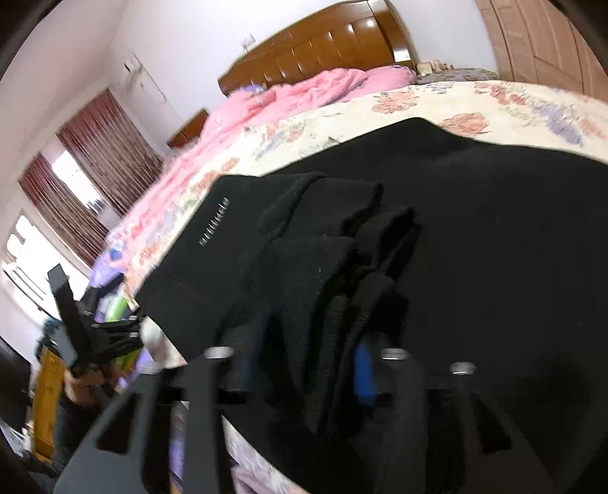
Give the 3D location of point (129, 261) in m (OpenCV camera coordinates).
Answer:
(-0.570, 0.036, 0.598)

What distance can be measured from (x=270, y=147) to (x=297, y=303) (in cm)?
50.2

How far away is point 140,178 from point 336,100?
378.7 cm

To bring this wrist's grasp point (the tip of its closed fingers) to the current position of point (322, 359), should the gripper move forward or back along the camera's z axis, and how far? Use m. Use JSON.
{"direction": "back", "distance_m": 0.036}

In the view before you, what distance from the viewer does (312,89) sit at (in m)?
1.115

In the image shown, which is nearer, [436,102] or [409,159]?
[409,159]

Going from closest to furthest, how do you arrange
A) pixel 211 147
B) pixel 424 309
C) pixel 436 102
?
pixel 424 309 → pixel 436 102 → pixel 211 147

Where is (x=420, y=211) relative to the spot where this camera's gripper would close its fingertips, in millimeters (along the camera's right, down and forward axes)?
(83, -65, 28)

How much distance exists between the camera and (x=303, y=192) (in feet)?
0.637

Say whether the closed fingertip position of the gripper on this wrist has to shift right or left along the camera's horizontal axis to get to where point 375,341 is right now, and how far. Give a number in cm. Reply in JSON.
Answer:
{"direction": "right", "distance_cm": 2.7}

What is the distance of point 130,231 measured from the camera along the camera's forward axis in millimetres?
774

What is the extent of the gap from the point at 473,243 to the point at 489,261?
0.054 ft

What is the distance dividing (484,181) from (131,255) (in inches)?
34.54

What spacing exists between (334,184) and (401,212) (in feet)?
0.210

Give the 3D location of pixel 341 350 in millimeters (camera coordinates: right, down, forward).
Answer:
(15, 43, 92)

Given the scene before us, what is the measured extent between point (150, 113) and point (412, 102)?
13.279ft

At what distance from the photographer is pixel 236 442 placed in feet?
0.390

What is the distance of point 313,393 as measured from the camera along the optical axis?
91 mm

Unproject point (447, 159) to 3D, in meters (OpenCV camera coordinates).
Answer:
(0.123, -0.079, 0.167)

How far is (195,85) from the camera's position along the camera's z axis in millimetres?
2031

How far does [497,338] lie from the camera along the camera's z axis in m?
0.088

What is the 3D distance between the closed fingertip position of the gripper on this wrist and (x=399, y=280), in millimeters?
60

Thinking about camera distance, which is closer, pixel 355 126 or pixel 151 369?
pixel 151 369

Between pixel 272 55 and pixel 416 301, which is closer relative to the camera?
pixel 416 301

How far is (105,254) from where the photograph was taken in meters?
0.757

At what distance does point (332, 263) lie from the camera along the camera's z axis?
0.112 m

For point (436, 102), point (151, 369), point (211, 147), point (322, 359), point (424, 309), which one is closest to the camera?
point (151, 369)
